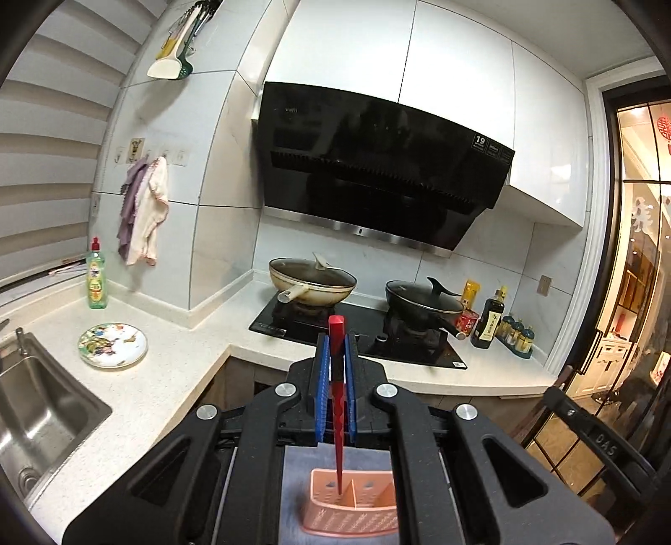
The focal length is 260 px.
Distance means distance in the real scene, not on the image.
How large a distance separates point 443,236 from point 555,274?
639 mm

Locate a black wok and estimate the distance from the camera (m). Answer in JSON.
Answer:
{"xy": [424, 298], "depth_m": 0.874}

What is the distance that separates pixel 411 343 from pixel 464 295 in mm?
503

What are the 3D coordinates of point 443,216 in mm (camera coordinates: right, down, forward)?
(451, -234, 1004)

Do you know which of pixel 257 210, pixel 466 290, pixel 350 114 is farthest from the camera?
pixel 466 290

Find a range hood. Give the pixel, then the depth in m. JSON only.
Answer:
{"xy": [378, 168], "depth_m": 0.812}

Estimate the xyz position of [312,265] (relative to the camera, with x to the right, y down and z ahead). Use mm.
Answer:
(-84, -24, 922)

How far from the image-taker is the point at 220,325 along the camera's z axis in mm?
734

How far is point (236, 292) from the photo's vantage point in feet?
3.35

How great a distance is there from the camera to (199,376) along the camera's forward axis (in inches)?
19.29

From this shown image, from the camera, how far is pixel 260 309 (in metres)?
0.93

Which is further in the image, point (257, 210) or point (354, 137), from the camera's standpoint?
point (257, 210)

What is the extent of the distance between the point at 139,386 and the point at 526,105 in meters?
1.50

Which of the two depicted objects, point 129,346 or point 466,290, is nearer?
point 129,346

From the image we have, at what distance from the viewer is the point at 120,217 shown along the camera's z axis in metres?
0.59

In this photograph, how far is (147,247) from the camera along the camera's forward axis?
592 millimetres

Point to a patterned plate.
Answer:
(112, 345)

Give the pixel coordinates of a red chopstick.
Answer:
(336, 398)

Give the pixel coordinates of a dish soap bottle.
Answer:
(95, 275)

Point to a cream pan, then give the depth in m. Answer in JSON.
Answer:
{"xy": [313, 279], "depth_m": 0.844}

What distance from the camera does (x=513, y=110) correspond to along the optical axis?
660mm

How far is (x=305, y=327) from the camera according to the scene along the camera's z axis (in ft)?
2.83

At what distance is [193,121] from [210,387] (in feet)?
2.36
